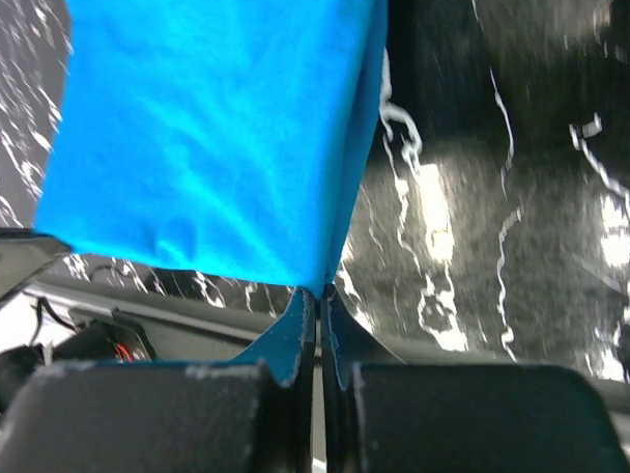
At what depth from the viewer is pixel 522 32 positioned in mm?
152

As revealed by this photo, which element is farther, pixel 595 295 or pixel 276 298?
pixel 276 298

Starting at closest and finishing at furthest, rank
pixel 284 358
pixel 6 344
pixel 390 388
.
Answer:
1. pixel 390 388
2. pixel 284 358
3. pixel 6 344

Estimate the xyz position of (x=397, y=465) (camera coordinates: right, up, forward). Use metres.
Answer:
(0.006, -0.017, 0.029)

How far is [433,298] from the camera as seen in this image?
0.751 ft

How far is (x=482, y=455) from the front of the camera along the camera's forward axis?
0.029 meters

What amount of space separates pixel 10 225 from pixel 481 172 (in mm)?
682

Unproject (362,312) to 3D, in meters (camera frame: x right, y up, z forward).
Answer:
(0.031, -0.050, 0.268)

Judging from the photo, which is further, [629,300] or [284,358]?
[629,300]

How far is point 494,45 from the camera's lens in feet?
0.522

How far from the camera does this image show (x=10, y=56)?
15.22 inches

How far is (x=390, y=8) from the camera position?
0.176 meters

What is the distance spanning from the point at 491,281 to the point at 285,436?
175 millimetres

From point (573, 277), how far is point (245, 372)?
19.1cm

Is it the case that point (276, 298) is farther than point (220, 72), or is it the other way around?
point (276, 298)

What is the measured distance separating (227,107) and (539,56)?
0.141m

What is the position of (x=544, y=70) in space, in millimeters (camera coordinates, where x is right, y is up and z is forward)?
(88, 64, 153)

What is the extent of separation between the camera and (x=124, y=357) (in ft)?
1.764

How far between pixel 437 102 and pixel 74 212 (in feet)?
0.694

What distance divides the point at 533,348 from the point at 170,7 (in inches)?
10.47

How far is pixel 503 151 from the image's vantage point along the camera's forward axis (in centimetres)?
17.4

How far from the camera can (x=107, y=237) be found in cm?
23.3

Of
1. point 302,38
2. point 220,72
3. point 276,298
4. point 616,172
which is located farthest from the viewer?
point 276,298
